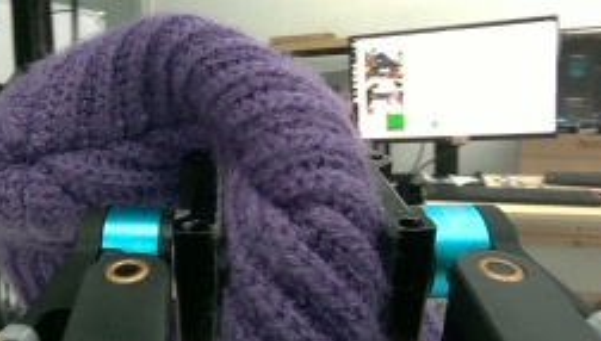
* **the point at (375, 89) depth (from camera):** 1.80 m
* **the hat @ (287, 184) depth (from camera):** 0.09 m
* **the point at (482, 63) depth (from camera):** 1.71 m
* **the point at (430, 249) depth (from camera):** 0.08 m
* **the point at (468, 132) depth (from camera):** 1.76 m
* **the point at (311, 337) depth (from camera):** 0.08 m
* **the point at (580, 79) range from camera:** 1.75 m
